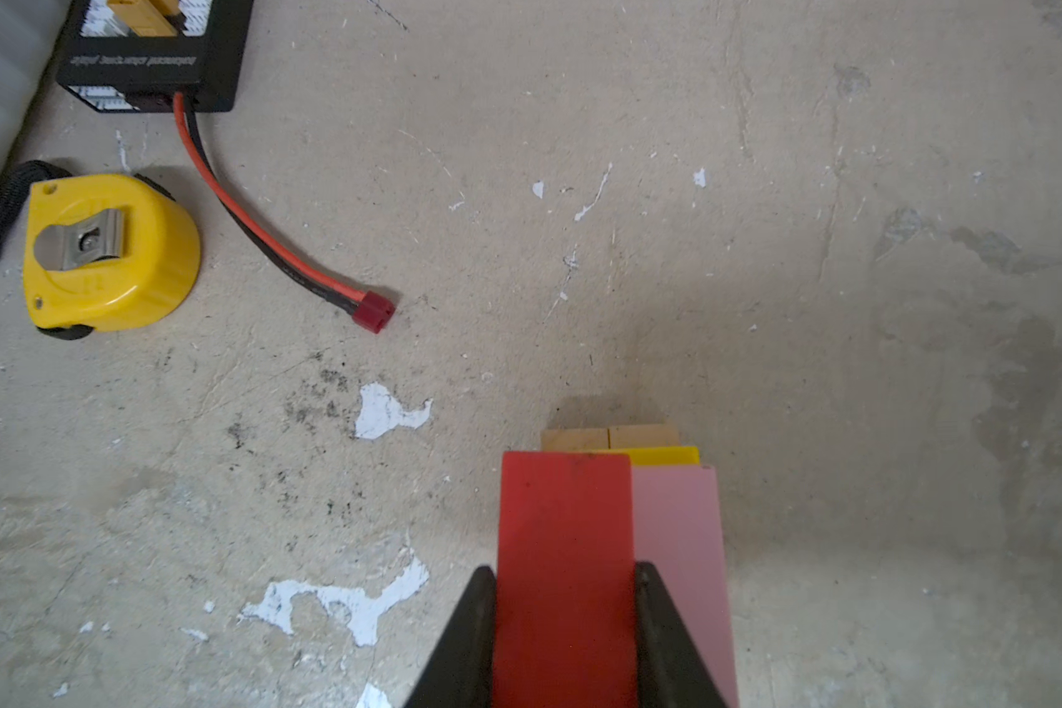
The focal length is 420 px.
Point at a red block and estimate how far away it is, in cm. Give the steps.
Position in the image: (564, 660)
Opposite edges: (496, 591), (633, 591)
Apparent span = 633 - 496 = 137 px
Actual span: about 2.8 cm
Distance from the camera = focal length * actual span / apparent span = 420 * 2.8 / 137 = 8.6 cm
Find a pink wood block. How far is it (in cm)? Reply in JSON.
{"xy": [676, 499], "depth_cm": 11.8}
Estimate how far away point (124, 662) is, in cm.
15.4
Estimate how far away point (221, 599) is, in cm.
15.7
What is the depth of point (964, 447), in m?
0.161
